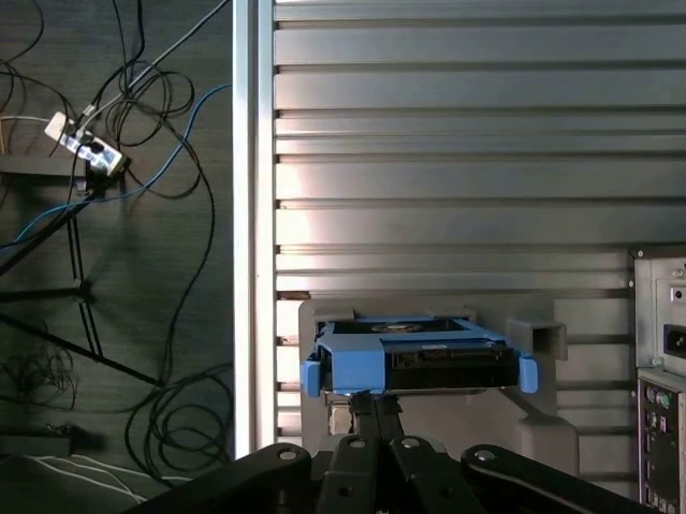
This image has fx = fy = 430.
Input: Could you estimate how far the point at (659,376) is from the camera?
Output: 328 millimeters
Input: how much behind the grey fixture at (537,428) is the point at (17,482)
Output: 989 millimeters
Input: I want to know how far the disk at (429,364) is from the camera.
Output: 213 millimeters
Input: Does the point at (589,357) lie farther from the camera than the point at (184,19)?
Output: No
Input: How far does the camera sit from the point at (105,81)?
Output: 1229 millimeters
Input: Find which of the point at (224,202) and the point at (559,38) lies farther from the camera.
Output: The point at (224,202)
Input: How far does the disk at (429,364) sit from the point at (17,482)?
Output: 1526 millimeters
